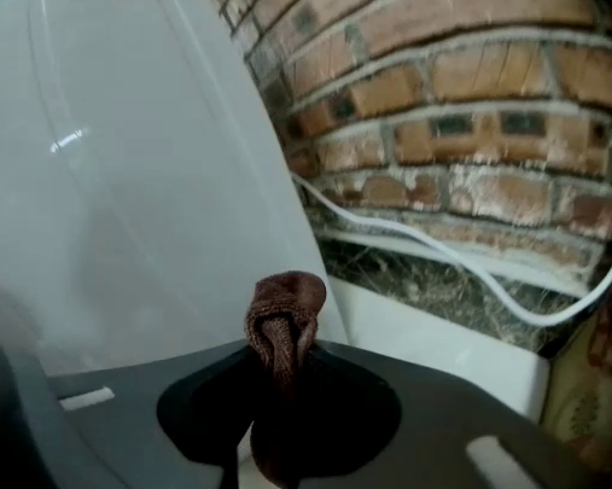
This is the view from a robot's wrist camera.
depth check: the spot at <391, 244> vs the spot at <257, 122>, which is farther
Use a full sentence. Between the spot at <391, 244> and the spot at <257, 122>, the more distant from the lens is the spot at <391, 244>.
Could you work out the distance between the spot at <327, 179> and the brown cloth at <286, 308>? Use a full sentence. The segment joining the spot at <327, 179> and the brown cloth at <286, 308> has a length of 10.3 inches.
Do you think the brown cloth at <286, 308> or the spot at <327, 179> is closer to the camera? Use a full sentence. Between the brown cloth at <286, 308> and the spot at <327, 179>, the one closer to the camera is the brown cloth at <286, 308>.
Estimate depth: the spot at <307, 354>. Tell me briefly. The spot at <307, 354> is at a depth of 3.2 inches.
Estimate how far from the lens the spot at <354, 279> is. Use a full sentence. From where the picture was taken, the spot at <354, 279> is about 14.9 inches away.
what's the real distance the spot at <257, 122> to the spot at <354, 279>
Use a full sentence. The Euclidean distance from the spot at <257, 122> to the spot at <354, 279> measures 13.4 inches.
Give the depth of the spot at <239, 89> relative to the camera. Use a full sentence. The camera is separated from the spot at <239, 89> by 3.6 inches.
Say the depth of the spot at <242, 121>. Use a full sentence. The camera sees the spot at <242, 121> at a depth of 3.9 inches.
